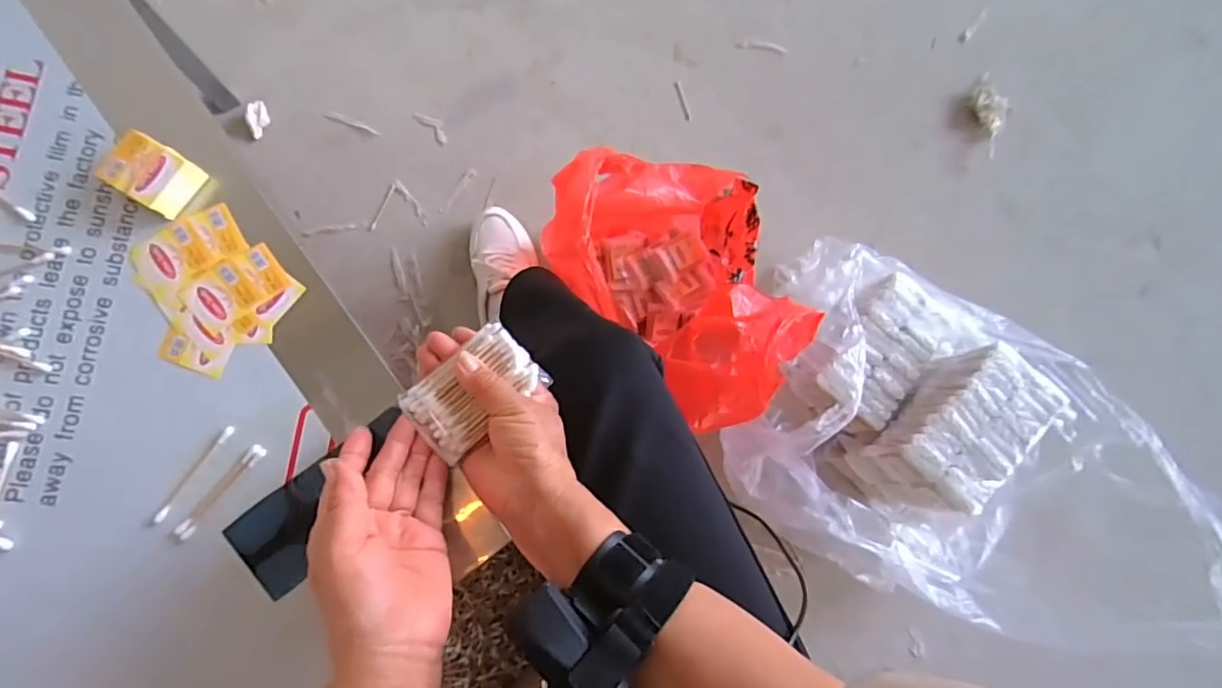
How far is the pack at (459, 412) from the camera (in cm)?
39.0
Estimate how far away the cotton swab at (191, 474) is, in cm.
37.7
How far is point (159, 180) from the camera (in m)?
0.38
